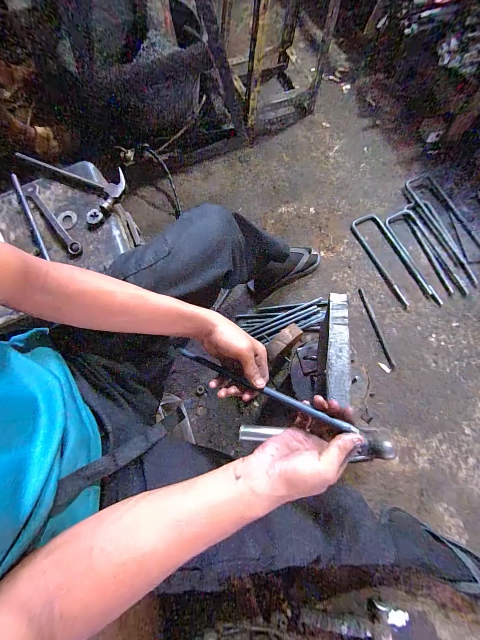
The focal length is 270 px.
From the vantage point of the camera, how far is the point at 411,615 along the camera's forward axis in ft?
2.300

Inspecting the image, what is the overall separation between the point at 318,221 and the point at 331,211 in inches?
2.45

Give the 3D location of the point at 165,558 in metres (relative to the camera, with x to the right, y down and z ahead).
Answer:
(-0.073, 0.234, 0.264)

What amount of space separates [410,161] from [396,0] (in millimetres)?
575

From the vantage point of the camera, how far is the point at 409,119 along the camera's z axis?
3.654 ft

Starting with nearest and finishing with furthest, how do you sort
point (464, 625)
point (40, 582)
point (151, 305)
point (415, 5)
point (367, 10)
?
point (40, 582)
point (151, 305)
point (464, 625)
point (415, 5)
point (367, 10)

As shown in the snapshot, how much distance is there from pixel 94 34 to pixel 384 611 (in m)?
2.319

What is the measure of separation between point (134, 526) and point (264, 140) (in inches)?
52.69

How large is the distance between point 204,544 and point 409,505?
0.767 metres

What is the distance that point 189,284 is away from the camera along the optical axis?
46.2 centimetres

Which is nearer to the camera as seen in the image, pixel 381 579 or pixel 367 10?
pixel 381 579

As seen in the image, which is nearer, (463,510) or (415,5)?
(463,510)

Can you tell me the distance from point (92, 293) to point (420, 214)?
116.7 centimetres

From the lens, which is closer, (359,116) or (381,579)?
(381,579)

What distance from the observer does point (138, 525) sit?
0.906 ft

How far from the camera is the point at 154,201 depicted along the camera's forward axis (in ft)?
3.593

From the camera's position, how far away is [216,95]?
1047mm

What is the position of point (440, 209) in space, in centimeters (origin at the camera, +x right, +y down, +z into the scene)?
(76.6, -42.1, 102.4)

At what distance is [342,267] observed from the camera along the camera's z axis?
3.205 ft

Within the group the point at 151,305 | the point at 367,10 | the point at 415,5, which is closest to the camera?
the point at 151,305

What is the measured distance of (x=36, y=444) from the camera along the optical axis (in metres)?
0.278

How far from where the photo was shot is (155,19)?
1.076m

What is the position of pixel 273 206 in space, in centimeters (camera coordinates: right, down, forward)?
(13.3, -44.6, 105.9)
